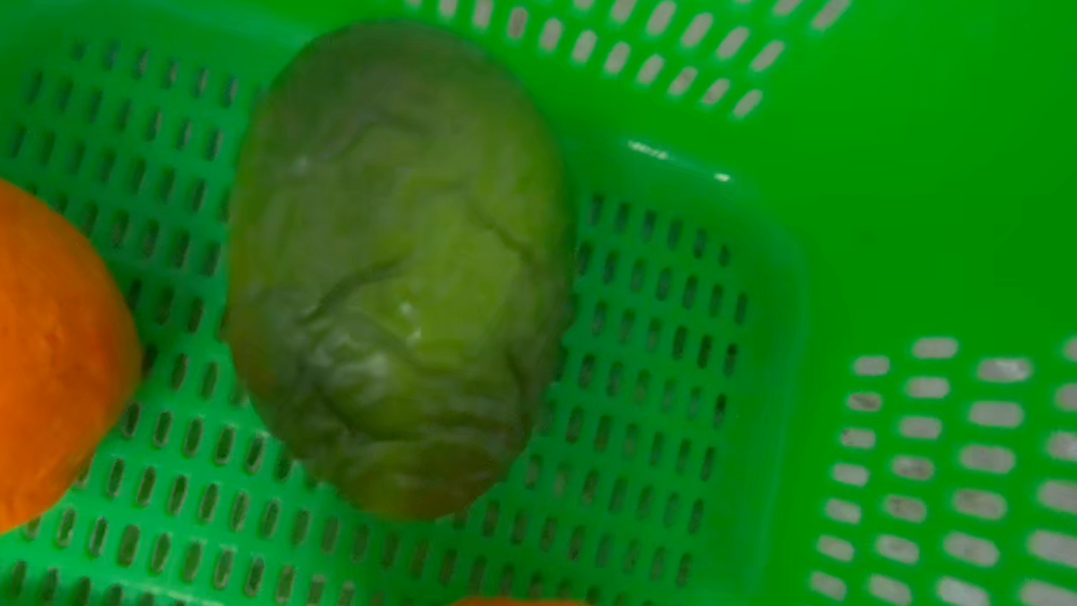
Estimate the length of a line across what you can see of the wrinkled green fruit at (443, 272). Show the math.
Physical size ~ 4.7 cm
Opposite edges: (228, 260), (571, 280)
Apparent size = sqrt((571 - 228)**2 + (280 - 260)**2) = 344 px
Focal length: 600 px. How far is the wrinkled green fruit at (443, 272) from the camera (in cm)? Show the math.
Distance = focal length * physical size / apparent size = 600 * 4.7 / 344 = 8.2 cm
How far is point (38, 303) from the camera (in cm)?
8.8
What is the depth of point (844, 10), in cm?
9.9
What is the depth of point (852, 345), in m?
0.128
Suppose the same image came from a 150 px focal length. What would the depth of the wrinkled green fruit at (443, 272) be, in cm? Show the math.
Distance = focal length * physical size / apparent size = 150 * 4.7 / 344 = 2.0 cm
